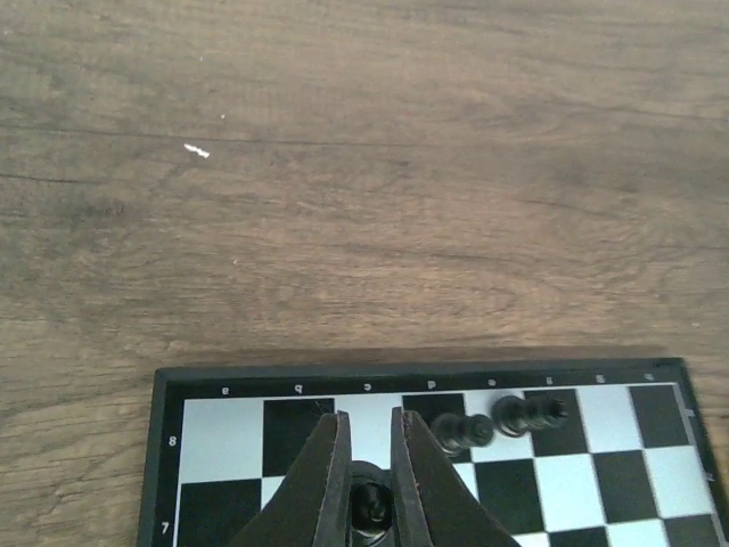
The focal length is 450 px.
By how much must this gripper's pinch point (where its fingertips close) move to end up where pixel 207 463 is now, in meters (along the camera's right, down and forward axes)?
(-0.067, 0.042, 0.087)

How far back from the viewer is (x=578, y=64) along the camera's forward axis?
0.36 m

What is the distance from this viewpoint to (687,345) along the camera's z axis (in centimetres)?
27.7

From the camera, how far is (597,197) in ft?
1.01

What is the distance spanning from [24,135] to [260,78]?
13.4cm

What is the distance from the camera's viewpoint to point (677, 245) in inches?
12.06

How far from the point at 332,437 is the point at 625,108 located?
378 mm

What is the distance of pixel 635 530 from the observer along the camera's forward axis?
0.21 metres

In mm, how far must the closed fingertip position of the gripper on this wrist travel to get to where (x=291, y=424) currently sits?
109

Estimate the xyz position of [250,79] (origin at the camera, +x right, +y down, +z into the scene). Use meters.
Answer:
(-0.075, -0.125, 0.281)

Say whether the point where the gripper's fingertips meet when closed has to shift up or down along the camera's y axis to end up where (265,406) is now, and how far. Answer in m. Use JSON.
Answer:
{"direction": "down", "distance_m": 0.022}

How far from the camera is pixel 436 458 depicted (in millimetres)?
70

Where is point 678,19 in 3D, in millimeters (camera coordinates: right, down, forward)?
(289, -241, 413)

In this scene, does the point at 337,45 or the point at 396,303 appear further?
the point at 337,45

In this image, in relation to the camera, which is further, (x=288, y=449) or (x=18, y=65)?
(x=18, y=65)

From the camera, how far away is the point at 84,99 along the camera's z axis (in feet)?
0.82

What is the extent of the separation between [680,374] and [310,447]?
255 millimetres

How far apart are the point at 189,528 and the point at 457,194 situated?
0.737ft

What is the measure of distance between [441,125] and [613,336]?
0.17 metres

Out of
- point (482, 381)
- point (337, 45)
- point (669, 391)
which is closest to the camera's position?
point (482, 381)

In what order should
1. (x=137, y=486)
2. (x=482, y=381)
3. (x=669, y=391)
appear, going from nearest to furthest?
1. (x=137, y=486)
2. (x=482, y=381)
3. (x=669, y=391)

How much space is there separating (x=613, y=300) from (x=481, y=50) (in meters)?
0.21

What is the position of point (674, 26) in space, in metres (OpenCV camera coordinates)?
(0.282, -0.231, 0.407)

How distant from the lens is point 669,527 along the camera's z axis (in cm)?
21.4

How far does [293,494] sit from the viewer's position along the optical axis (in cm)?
6.1

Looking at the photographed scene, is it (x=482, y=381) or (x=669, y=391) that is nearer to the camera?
(x=482, y=381)

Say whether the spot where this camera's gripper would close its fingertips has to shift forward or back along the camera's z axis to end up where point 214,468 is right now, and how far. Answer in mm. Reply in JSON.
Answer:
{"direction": "forward", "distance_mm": 87}
